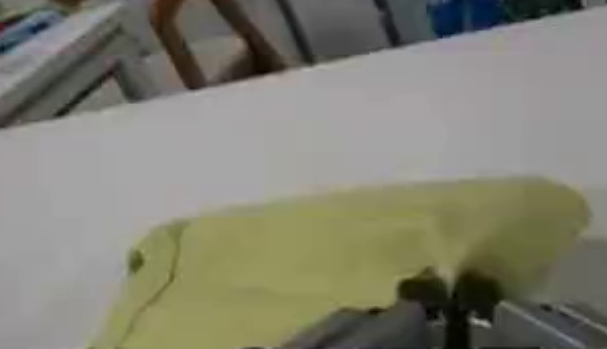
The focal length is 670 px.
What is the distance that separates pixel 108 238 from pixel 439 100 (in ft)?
0.791

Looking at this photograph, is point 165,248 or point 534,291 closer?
point 534,291

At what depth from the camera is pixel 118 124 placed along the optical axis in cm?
65.9

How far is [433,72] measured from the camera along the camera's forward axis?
474mm

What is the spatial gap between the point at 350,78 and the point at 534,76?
15.9 cm

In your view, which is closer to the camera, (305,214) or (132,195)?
(305,214)

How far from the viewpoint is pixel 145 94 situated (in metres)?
1.152

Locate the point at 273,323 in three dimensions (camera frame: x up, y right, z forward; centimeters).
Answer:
(-6.9, -1.2, 32.4)

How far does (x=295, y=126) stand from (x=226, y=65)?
1203 mm

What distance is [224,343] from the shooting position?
1.079 feet

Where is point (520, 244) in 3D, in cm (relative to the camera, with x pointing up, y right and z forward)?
(-3.0, 9.3, 27.8)

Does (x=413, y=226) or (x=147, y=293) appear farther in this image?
(x=147, y=293)

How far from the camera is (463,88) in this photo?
43.7 cm

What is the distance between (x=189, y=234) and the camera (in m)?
0.411

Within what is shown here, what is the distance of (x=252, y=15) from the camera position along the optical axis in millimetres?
2158

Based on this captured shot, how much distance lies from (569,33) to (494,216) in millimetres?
211

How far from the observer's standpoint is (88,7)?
1.957 metres

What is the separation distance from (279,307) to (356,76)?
0.242m

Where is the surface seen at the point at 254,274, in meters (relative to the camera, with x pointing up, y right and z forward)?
(-0.051, -0.023, 0.361)

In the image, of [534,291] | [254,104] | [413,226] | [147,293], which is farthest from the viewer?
[254,104]

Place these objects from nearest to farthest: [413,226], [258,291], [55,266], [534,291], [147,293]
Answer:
1. [534,291]
2. [413,226]
3. [258,291]
4. [147,293]
5. [55,266]

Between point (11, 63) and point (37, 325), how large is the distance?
2.461 ft

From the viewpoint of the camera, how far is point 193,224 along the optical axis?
16.37 inches
